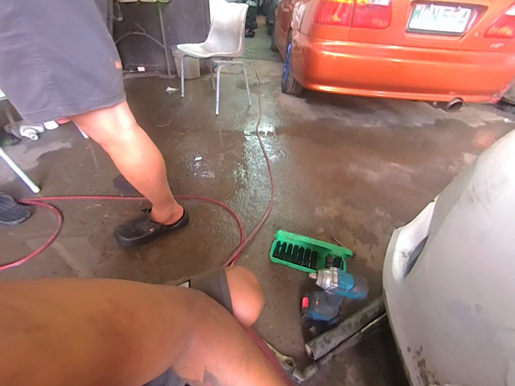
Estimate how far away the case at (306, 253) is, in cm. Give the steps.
Edges: (271, 244), (346, 266)
True span across the line of sight ≈ 29.8 cm
Apparent span = √((346 - 271)² + (266 - 244)²) = 78 px
Focal length ≈ 220 px
Depth = focal length × true span / apparent span = 220 × 29.8 / 78 = 84.1 cm
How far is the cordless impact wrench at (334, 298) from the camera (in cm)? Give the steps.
Edges: (302, 297), (366, 297)
True span across the line of sight ≈ 19.0 cm
Apparent span = 366 - 302 = 64 px
Depth = focal length × true span / apparent span = 220 × 19.0 / 64 = 65.3 cm
